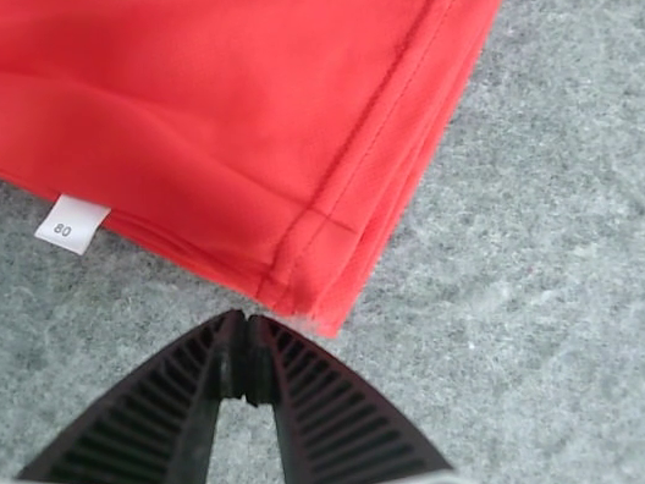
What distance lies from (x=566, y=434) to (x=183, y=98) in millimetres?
161

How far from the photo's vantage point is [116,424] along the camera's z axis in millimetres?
88

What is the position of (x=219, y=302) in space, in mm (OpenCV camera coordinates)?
(-34, 20, 181)

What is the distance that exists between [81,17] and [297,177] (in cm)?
8.6

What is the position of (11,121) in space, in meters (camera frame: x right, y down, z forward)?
(-0.097, -0.037, 0.168)

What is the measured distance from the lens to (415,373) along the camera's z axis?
7.18 inches

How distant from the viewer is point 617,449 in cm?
18.3

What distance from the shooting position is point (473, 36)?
17.9 centimetres

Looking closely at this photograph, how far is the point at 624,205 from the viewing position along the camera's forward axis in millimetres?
186

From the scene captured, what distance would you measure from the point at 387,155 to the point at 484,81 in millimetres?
44

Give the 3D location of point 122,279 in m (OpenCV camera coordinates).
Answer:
(-0.065, 0.012, 0.180)

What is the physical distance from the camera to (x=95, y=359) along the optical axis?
178 mm

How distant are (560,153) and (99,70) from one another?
0.497 ft

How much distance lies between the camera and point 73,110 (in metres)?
0.170

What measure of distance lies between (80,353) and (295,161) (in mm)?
93

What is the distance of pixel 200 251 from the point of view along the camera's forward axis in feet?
0.567

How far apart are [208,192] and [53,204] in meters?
0.054

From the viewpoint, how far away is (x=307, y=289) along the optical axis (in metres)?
0.169
